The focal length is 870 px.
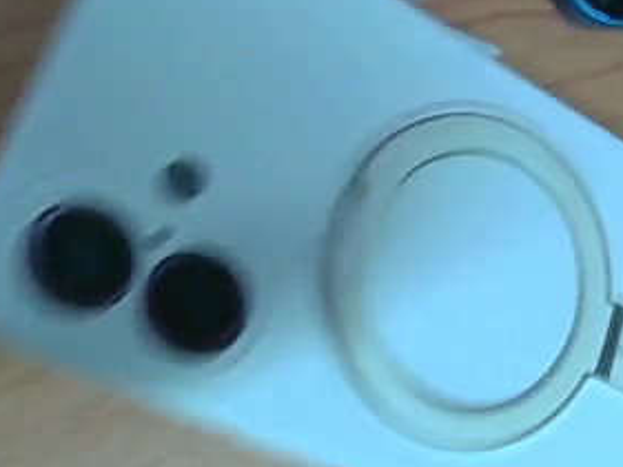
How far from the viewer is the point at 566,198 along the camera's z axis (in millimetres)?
154

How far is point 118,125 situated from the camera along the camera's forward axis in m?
0.127

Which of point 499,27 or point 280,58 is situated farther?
point 499,27

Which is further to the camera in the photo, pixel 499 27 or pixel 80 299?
pixel 499 27

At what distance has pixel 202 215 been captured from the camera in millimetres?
131

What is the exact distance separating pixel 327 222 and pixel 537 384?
0.049 m

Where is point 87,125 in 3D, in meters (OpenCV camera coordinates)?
(-0.032, -0.015, 0.125)

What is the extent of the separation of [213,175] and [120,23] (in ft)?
0.084

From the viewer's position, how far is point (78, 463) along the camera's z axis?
140mm

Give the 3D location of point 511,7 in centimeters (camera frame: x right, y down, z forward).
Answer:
(3.9, -4.4, 16.4)

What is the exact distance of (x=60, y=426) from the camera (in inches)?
5.47

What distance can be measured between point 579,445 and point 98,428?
8.3 cm

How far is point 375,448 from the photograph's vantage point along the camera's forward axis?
141 millimetres

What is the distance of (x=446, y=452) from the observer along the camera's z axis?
14.5cm

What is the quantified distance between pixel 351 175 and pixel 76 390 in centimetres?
5.5

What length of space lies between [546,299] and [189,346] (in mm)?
64

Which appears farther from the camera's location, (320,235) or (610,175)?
(610,175)

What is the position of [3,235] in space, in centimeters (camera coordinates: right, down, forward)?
(-4.2, 0.0, 12.2)

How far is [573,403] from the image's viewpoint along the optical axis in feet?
0.501

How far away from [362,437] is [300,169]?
4.4 centimetres

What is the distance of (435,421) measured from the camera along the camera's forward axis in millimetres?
143
